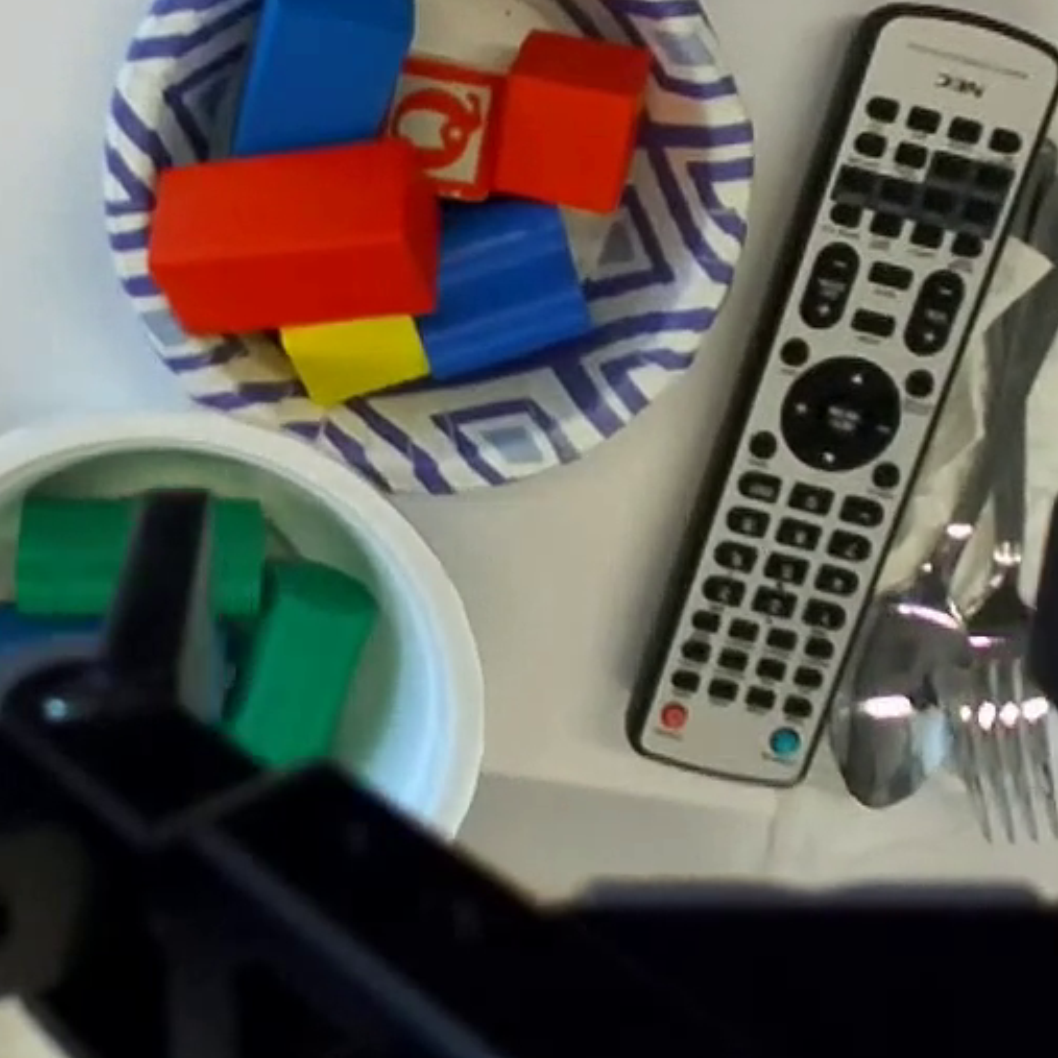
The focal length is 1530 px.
Prompt: Is the remote at column 846, row 397 more than 2 centimeters in width?
Response: yes

Prompt: camera to the white bowl at column 155, row 449 distance pls
[centimeters] Round it. Digits only.
Response: 36

Prompt: Quick one: depth of the patterned bowl at column 685, row 142? [centimeters] Round it. Digits only.
Response: 36

Prompt: From the camera, how far is the remote at column 846, row 397? [centimeters] Round it. Digits only.
Response: 39

Prompt: longest dimension the remote at column 846, row 397
[centimeters] Round it. Digits only.
Response: 20

